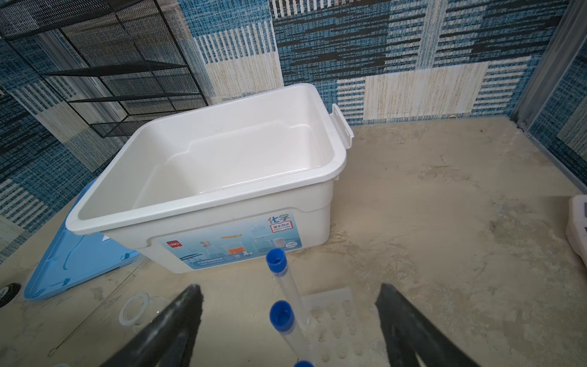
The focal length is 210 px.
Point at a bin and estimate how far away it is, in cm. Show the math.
Pixel: (198, 207)
Edges: (66, 224), (345, 155)
Size in pixels = sqrt((345 - 66)^2 + (224 - 155)^2) = 287 px
Actual size ≈ 31.4 cm
Distance from the camera = focal length * actual size / size in pixels = 210 * 31.4 / 287 = 23.0 cm
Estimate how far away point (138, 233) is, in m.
0.249
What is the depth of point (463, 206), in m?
0.342
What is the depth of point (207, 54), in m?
0.549
